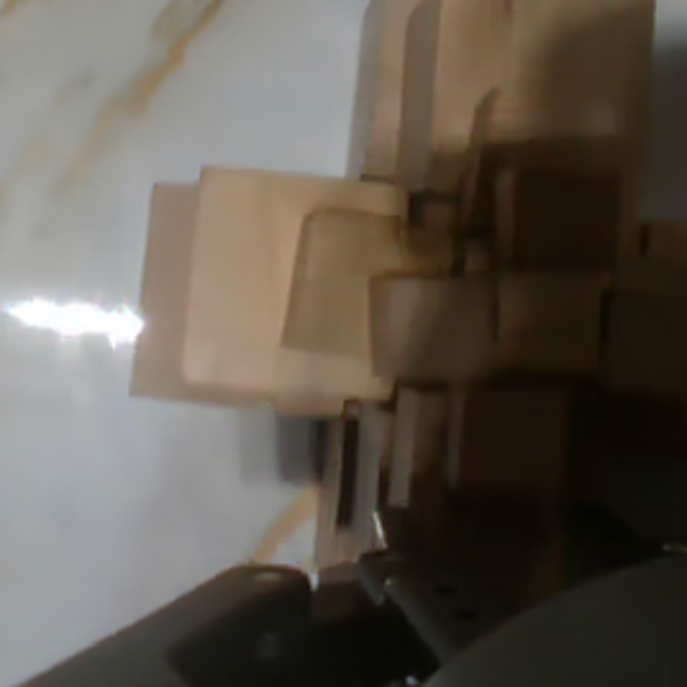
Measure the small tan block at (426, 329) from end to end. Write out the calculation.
True size ≈ 2.2 cm
Edges: (372, 329), (490, 329)
Apparent size = 490 − 372 = 118 px
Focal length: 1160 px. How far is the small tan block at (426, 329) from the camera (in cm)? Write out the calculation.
Depth = focal length × true size ÷ apparent size = 1160 × 2.2 ÷ 118 = 21.6 cm
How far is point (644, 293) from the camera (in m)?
0.219
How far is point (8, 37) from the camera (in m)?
0.362
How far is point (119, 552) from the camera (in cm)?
36.4
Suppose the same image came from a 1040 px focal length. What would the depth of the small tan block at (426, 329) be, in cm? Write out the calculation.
Depth = focal length × true size ÷ apparent size = 1040 × 2.2 ÷ 118 = 19.4 cm
